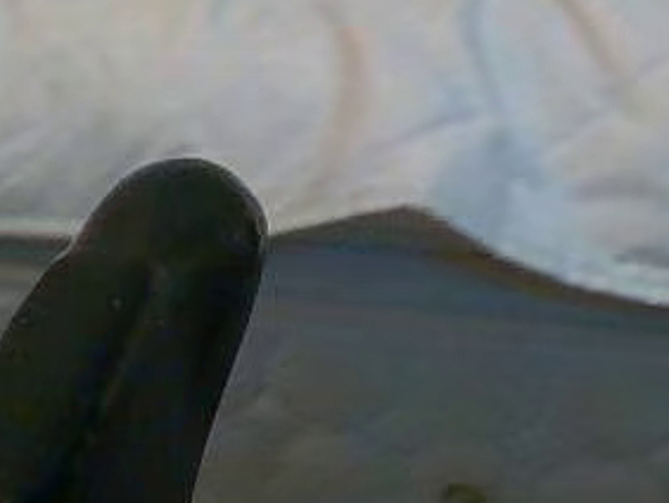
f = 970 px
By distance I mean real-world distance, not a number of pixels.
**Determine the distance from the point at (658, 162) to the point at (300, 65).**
Best guess: 16.4 centimeters.

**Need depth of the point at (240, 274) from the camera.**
Maybe 9.7 centimeters.

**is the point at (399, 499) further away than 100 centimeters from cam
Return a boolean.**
False

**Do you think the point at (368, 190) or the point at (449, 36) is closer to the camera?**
The point at (368, 190) is nearer.

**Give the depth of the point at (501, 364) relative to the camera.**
That's 42.8 centimeters.

